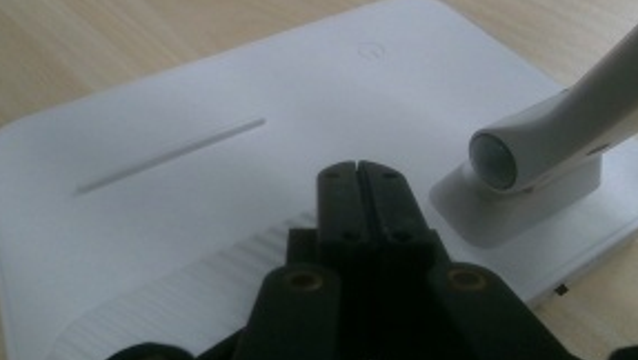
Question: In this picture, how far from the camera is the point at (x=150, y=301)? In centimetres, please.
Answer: 11 centimetres.

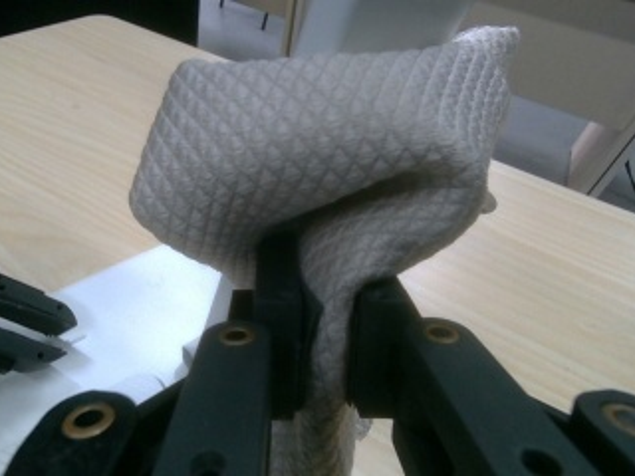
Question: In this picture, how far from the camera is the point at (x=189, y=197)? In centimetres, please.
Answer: 8 centimetres.

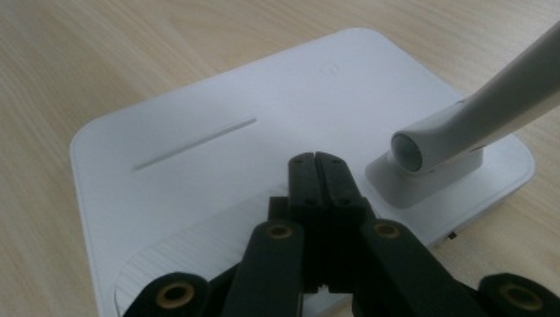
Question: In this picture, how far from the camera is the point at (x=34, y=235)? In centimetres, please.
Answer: 13 centimetres.

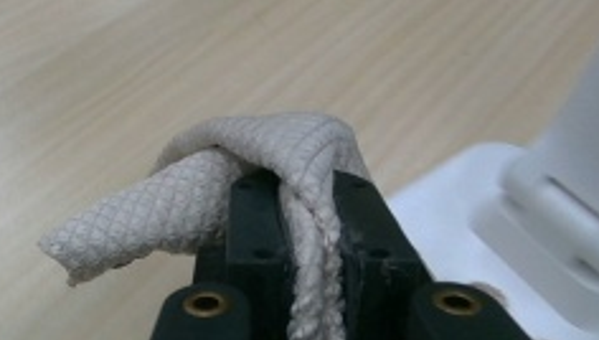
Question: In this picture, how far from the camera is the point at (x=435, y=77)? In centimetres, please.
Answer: 25 centimetres.

